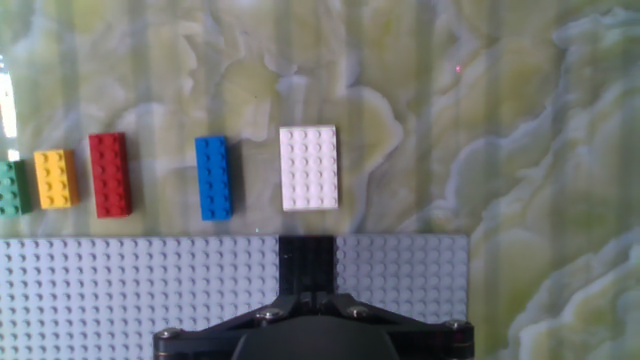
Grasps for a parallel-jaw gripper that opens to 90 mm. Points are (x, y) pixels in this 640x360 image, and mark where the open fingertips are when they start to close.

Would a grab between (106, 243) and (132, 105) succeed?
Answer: Yes

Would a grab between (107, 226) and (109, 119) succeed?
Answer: Yes

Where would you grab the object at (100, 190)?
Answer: [[101, 103], [125, 244]]

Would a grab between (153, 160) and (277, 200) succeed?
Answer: Yes

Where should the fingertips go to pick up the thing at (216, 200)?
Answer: [[181, 179], [250, 174]]

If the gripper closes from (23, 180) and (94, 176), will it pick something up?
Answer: No

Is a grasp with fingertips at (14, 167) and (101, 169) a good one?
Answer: No

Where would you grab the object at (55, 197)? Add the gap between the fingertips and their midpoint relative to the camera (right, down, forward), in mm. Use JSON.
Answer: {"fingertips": [[36, 122], [79, 233]], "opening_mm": 66, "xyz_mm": [-149, 2, 256]}

